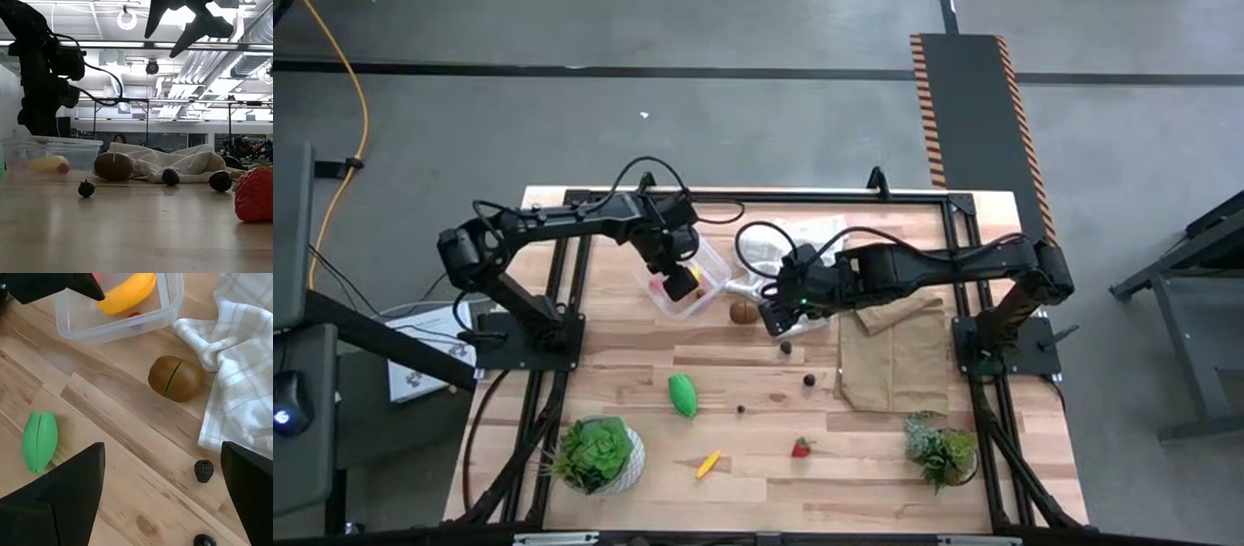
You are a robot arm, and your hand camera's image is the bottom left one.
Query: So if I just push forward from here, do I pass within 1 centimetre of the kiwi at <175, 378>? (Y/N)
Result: N
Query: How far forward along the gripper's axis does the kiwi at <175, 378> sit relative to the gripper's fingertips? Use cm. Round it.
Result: 19 centimetres
